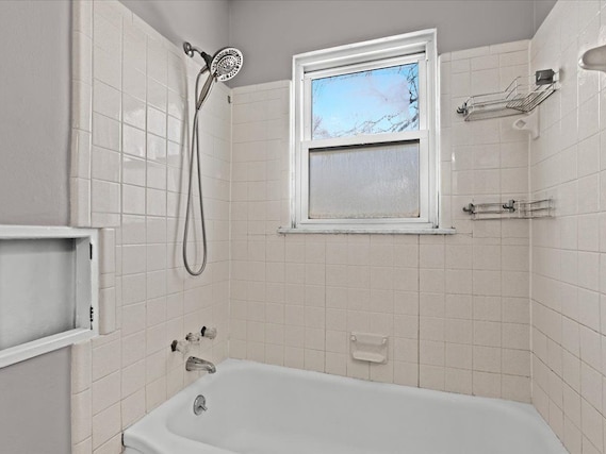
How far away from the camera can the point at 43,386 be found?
1.08 metres

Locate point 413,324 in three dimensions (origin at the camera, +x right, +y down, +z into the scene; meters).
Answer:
(0.55, 0.49, 1.81)

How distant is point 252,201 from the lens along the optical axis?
2128 mm

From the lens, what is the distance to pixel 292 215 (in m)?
2.08

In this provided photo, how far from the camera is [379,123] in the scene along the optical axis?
6.65 ft

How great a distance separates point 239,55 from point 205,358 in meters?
1.54

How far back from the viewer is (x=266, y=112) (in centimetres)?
211

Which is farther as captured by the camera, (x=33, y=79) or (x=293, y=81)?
(x=293, y=81)

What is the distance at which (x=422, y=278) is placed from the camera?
70.9 inches

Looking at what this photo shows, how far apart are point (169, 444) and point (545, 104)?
6.45 feet

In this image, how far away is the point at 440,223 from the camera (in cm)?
180

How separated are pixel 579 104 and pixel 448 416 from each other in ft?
4.55

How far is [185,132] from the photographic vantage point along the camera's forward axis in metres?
1.76

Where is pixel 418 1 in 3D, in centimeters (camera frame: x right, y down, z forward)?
(59, -115, 185)

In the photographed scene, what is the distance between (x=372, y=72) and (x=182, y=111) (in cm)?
107

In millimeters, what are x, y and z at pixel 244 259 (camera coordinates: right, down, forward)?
(-348, 196, 2131)

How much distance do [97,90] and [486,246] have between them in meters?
1.75

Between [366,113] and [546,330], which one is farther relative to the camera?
[366,113]

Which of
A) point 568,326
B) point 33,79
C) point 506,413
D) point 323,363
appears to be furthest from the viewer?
point 323,363

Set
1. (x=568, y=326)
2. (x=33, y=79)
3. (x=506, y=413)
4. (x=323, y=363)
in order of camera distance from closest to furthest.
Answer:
(x=33, y=79), (x=568, y=326), (x=506, y=413), (x=323, y=363)

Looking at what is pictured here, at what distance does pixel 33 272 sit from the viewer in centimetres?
109

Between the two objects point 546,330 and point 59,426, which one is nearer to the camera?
point 59,426

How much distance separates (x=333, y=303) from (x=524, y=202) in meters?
1.03
